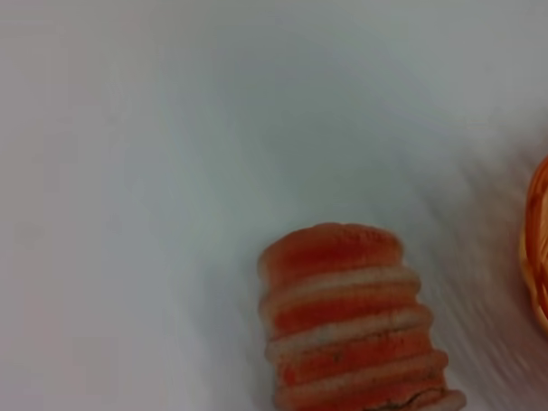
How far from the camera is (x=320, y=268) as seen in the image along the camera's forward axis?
18.8cm

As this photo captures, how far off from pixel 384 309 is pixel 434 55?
168 millimetres

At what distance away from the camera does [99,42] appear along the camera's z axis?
0.249 meters

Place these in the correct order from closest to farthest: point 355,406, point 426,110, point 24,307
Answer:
point 355,406, point 24,307, point 426,110

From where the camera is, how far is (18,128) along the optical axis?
224 millimetres

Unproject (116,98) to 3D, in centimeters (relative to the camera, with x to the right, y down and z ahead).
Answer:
(-6.8, -4.6, 24.0)

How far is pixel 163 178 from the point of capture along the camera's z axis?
0.758 ft

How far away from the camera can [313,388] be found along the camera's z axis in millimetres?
174

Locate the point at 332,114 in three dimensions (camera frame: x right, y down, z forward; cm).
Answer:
(2.8, -4.4, 26.6)

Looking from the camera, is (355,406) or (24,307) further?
(24,307)

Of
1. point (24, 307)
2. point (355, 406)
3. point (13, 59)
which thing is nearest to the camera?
point (355, 406)

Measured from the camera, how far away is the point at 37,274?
203mm

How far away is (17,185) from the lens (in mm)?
214

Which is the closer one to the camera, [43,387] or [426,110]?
[43,387]

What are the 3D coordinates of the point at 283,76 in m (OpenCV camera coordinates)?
(0.005, -0.063, 0.267)

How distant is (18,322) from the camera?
7.67 inches

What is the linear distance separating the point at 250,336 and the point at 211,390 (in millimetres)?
25

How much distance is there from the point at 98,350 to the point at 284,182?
4.06 inches

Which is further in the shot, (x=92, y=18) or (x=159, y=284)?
(x=92, y=18)

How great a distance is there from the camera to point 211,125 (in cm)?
24.7

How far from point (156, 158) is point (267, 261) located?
0.242ft

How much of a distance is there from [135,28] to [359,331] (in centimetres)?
17.2

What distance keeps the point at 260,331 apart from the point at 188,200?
0.062 metres
